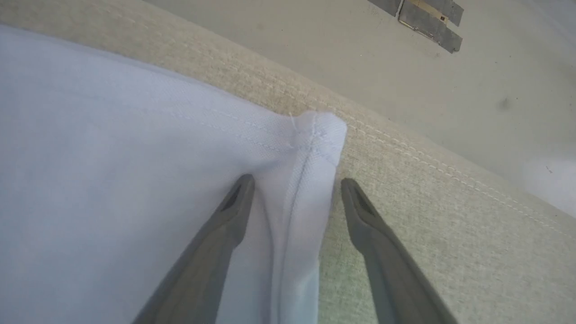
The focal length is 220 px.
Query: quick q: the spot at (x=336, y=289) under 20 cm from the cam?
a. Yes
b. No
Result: a.
